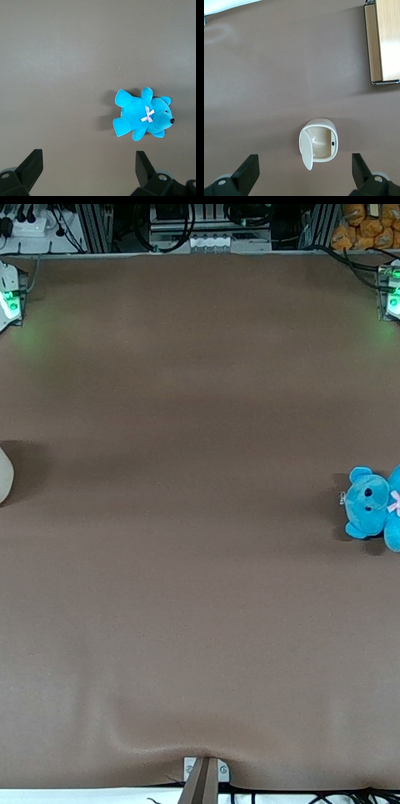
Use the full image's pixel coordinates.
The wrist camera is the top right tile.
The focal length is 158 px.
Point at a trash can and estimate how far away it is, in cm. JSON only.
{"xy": [321, 143], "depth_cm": 64.9}
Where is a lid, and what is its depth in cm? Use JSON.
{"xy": [306, 150], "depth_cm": 53.9}
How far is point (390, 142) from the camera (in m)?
0.643
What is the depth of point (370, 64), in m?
0.626
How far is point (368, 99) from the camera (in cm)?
64.1
